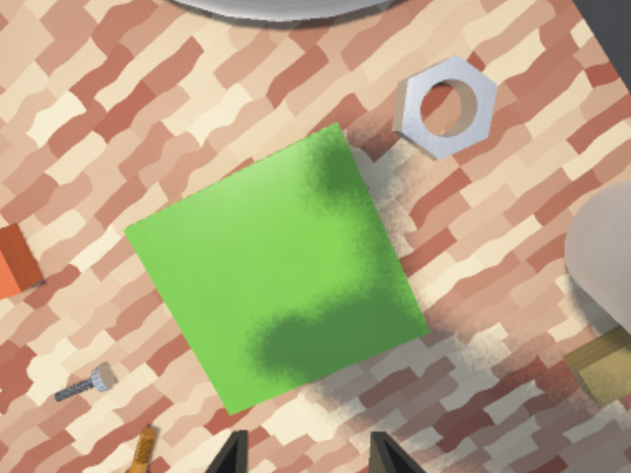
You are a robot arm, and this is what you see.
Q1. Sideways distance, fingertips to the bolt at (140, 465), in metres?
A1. 0.070 to the left

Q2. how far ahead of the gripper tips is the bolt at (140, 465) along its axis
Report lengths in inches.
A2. 4.3

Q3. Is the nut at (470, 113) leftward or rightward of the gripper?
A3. right

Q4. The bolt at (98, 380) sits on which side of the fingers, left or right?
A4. left

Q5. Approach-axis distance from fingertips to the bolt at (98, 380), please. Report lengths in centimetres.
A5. 10.7

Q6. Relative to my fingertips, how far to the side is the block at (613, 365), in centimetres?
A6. 13.8 to the right

